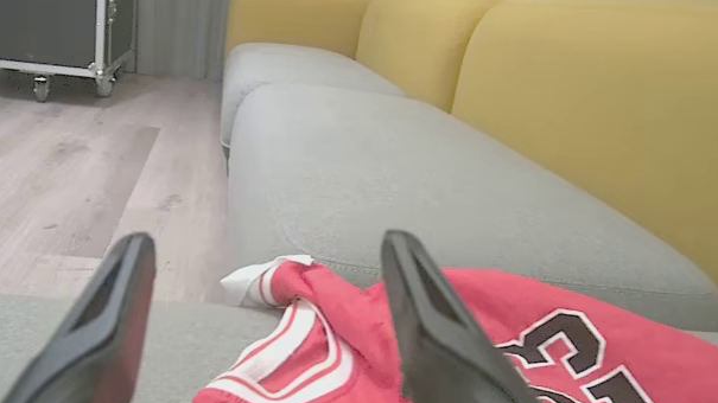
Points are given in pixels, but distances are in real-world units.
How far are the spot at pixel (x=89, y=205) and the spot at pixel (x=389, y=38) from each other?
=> 1.32 metres
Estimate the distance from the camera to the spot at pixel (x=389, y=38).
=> 2.25 metres
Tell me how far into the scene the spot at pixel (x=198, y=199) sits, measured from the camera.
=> 1.58 metres
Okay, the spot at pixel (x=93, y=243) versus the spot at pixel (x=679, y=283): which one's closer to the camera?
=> the spot at pixel (x=679, y=283)
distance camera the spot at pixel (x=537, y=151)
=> 1.26 metres
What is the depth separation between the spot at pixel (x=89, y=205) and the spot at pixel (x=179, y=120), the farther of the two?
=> 0.96 metres
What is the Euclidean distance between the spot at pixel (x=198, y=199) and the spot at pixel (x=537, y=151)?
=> 0.87 metres
